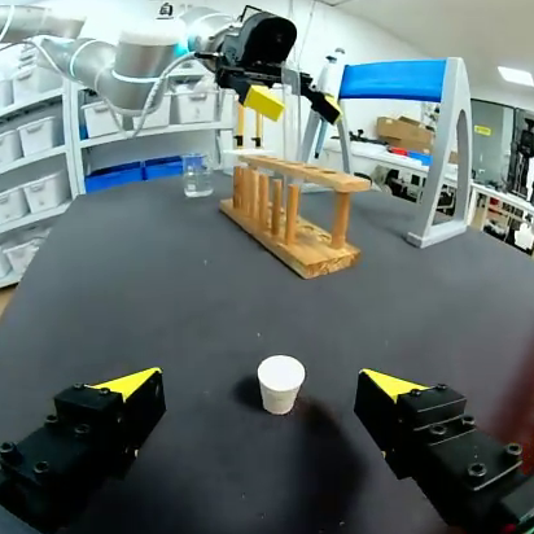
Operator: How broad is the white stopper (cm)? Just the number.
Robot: 1.8
